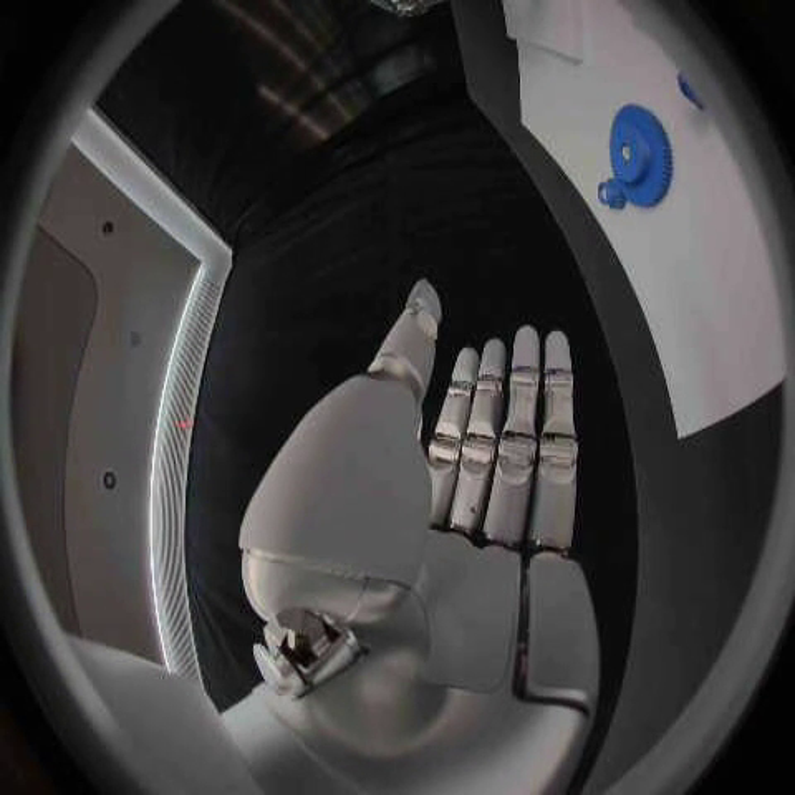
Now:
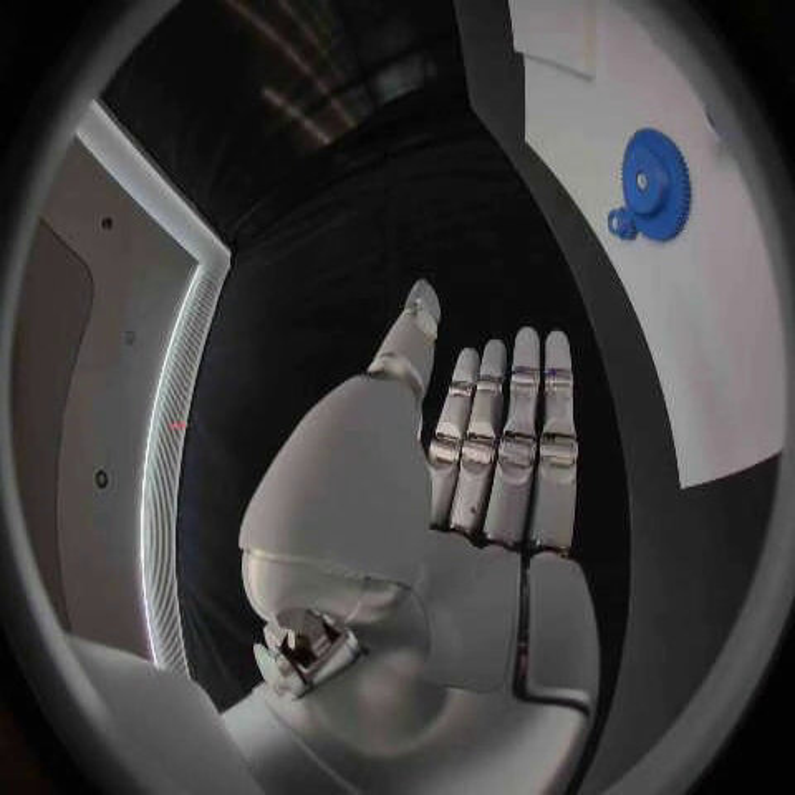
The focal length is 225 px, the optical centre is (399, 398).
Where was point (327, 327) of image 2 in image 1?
[330, 320]
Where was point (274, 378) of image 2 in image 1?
[279, 373]
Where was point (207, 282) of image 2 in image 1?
[210, 280]
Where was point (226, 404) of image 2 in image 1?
[231, 402]
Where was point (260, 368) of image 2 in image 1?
[265, 364]
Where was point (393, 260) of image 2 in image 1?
[395, 251]
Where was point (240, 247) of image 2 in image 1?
[242, 245]
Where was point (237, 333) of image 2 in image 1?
[241, 331]
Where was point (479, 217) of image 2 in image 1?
[479, 206]
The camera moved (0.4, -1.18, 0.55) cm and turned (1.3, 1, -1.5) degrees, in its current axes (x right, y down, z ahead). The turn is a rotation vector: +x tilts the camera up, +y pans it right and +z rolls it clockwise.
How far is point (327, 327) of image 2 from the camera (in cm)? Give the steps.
Same point in image 1: (330, 320)
Lens distortion: too large to triangulate
Depth ≈ 85.1 cm
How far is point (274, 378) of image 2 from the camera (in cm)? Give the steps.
Same point in image 1: (279, 373)
Lens distortion: too large to triangulate
Depth ≈ 88.5 cm
